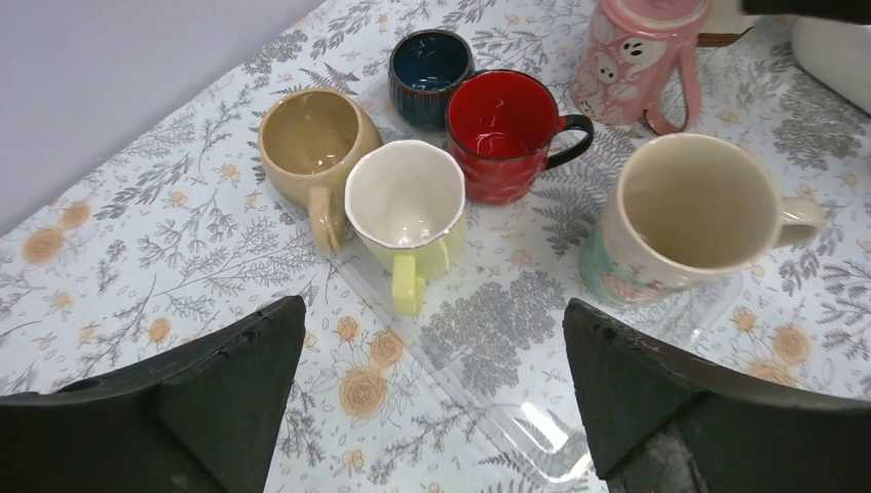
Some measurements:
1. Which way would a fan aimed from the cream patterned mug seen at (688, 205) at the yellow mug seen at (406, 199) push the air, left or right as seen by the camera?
Left.
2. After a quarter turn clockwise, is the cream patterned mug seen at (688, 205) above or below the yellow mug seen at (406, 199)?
Below.
